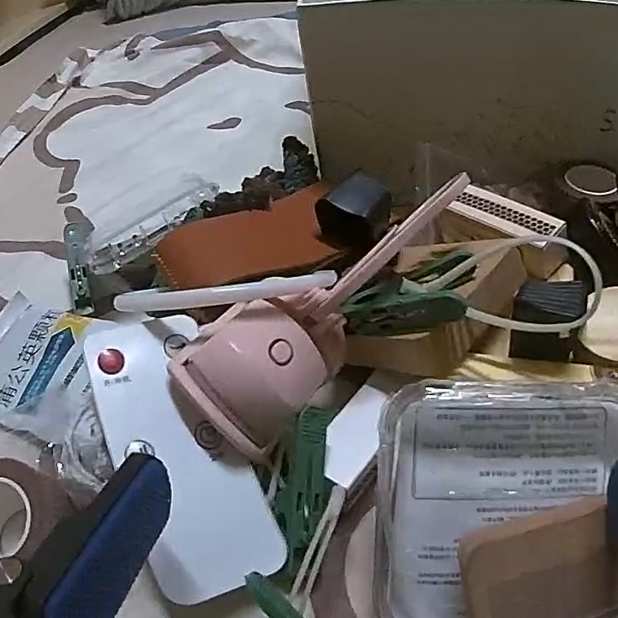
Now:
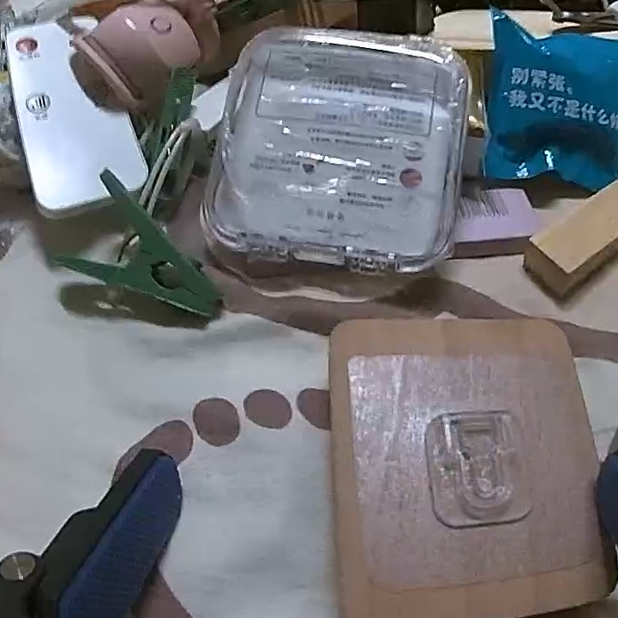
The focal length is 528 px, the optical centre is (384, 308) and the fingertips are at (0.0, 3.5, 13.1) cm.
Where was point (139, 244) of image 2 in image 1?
out of view
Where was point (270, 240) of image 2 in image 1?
out of view
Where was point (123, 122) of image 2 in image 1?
[247, 481]
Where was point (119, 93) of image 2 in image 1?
[239, 445]
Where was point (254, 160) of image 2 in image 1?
[419, 550]
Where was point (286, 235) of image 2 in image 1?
out of view
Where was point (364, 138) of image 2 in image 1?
[538, 510]
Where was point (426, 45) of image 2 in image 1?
[594, 383]
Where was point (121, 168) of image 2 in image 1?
[255, 545]
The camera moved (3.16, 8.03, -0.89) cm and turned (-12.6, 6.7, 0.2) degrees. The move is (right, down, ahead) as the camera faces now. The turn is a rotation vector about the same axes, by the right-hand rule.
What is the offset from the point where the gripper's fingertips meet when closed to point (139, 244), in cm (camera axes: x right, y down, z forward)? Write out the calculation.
In image 1: out of view, so can't triangulate
Depth by eye: about 13.6 cm
Right of the camera: about -6.9 cm
Down from the camera: about -1.8 cm
From the fingertips = (right, down, depth) - fingertips = (-6.9, -1.8, 13.6) - (0.0, 3.5, 13.1) = (-6.9, -5.3, 0.5) cm
Is that point where the fingertips would close? no
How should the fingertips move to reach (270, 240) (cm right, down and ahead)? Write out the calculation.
In image 1: out of view, so can't triangulate
Depth by eye: about 14.4 cm
Right of the camera = (x - centre x) * depth / focal length = (270 - 384) * 14.4 / 528 = -3.1 cm
Down from the camera = (y - centre y) * depth / focal length = (240 - 308) * 14.4 / 528 = -1.9 cm
From the fingertips = (right, down, depth) - fingertips = (-3.1, -1.9, 14.4) - (0.0, 3.5, 13.1) = (-3.1, -5.4, 1.3) cm
Is that point where the fingertips would close? no
